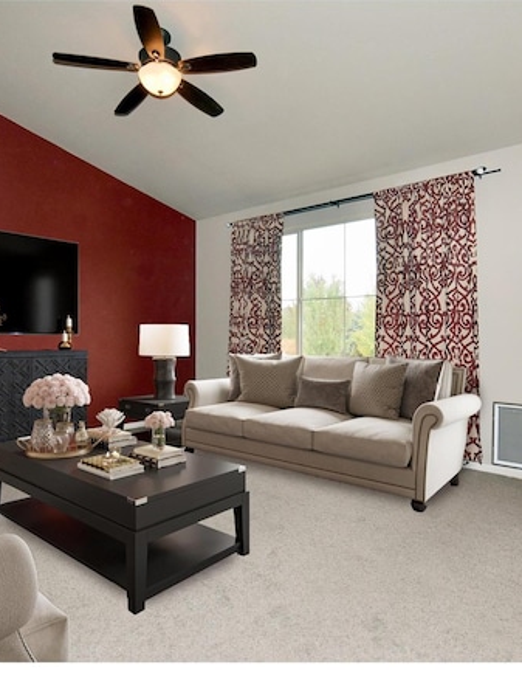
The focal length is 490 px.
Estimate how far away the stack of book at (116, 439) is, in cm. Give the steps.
Edges: (90, 437), (137, 440)
Real size ≈ 26.2 cm
Size in pixels = √((137 - 90)² + (440 - 437)²) = 47 px
Depth = focal length × real size / size in pixels = 490 × 26.2 / 47 = 273.1 cm
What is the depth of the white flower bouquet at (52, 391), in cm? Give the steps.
Edges: (22, 395), (89, 390)
Real size ≈ 36.4 cm
Size in pixels = √((89 - 22)² + (395 - 390)²) = 67 px
Depth = focal length × real size / size in pixels = 490 × 36.4 / 67 = 266.2 cm
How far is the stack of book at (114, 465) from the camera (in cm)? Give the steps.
Edges: (77, 467), (143, 465)
Real size ≈ 31.9 cm
Size in pixels = √((143 - 77)² + (467 - 465)²) = 66 px
Depth = focal length × real size / size in pixels = 490 × 31.9 / 66 = 236.8 cm
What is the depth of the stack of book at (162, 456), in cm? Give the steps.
Edges: (131, 454), (187, 456)
Real size ≈ 28.7 cm
Size in pixels = √((187 - 131)² + (456 - 454)²) = 56 px
Depth = focal length × real size / size in pixels = 490 × 28.7 / 56 = 251.1 cm
